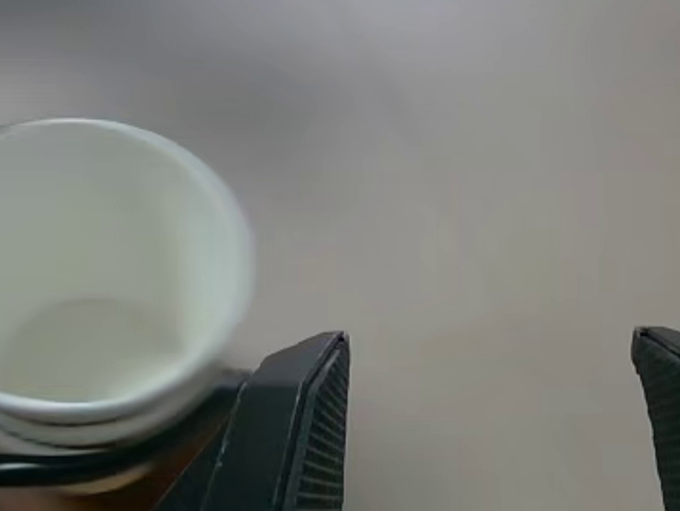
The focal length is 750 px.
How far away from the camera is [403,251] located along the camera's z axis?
0.346m

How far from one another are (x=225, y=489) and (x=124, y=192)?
163 mm

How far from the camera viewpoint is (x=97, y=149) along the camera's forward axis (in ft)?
0.676

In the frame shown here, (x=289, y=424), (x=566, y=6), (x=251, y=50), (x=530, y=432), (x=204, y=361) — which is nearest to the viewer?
(x=289, y=424)

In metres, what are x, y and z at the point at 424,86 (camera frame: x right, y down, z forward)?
(0.046, -0.091, 0.403)

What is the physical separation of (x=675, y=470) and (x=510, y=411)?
0.786 feet

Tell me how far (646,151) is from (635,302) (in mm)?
109

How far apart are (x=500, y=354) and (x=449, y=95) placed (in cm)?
15.0

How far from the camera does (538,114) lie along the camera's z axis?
1.372 feet

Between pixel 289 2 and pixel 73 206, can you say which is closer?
pixel 73 206

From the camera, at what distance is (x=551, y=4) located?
18.61 inches

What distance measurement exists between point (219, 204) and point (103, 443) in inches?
2.63

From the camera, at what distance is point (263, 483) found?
2.70 inches

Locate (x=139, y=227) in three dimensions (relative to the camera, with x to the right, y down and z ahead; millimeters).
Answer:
(-59, -8, 229)

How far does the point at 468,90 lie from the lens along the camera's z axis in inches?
16.19

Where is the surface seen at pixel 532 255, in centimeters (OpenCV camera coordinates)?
(9.6, 0.0, 36.6)

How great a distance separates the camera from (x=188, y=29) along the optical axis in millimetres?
382

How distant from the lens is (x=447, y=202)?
1.204ft

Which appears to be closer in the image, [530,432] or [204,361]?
[204,361]

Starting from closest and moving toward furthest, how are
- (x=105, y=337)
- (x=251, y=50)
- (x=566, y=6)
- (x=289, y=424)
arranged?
(x=289, y=424), (x=105, y=337), (x=251, y=50), (x=566, y=6)

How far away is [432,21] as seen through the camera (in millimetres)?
430

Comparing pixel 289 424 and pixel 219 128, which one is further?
pixel 219 128
